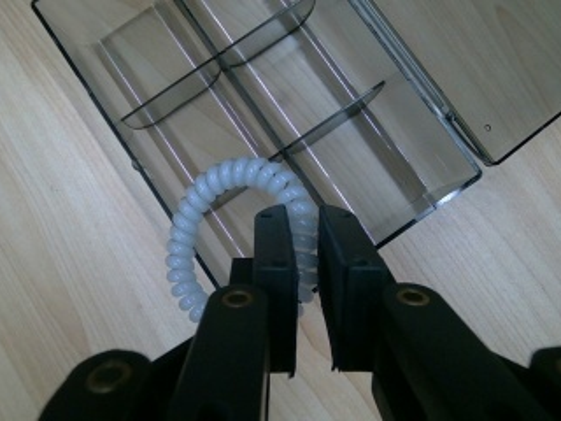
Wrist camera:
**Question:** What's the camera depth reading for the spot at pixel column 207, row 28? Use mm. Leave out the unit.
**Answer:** 216

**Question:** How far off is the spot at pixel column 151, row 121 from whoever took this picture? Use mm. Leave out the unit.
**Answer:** 205

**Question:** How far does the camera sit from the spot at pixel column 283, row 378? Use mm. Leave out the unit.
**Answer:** 203

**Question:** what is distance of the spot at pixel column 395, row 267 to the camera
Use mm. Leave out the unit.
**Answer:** 207

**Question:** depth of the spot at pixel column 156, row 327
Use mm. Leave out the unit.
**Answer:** 205

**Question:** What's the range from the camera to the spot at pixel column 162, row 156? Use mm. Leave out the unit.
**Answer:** 210

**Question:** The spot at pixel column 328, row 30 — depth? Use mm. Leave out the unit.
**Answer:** 214

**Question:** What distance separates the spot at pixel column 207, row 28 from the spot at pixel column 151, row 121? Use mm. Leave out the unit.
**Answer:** 63

